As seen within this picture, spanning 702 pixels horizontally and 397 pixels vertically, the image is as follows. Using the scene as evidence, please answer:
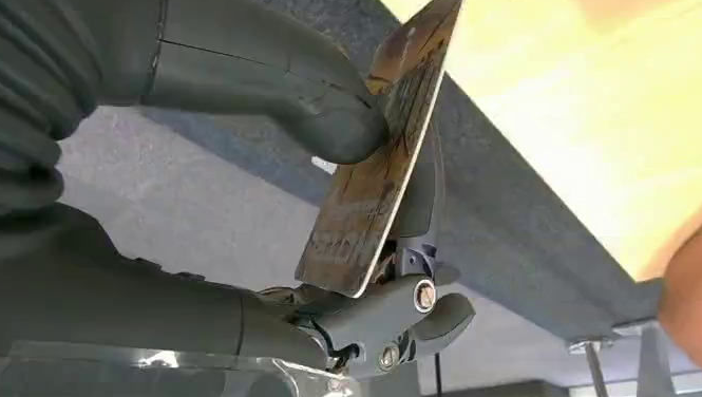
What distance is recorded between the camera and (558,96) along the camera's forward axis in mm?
259

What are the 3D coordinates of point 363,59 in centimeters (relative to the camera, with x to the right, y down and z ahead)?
(3.5, -36.5, 120.1)

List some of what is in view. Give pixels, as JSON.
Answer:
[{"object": "worn gold-brown card", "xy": [385, 152]}]

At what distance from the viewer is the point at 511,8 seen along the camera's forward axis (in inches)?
8.37

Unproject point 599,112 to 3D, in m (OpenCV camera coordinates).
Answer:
(0.151, -0.052, 0.269)

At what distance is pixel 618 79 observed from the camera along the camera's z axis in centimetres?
24.8

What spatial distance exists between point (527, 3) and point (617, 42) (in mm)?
58

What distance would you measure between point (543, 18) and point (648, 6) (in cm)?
5.0

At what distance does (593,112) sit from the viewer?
10.59 inches

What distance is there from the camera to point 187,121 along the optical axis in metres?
1.457

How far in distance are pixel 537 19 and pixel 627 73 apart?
71 mm

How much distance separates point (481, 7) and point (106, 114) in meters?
1.476

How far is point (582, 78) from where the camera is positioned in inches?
9.73

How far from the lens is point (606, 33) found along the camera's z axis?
0.223 metres

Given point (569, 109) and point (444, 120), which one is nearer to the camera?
point (569, 109)

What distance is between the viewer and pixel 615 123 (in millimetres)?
277
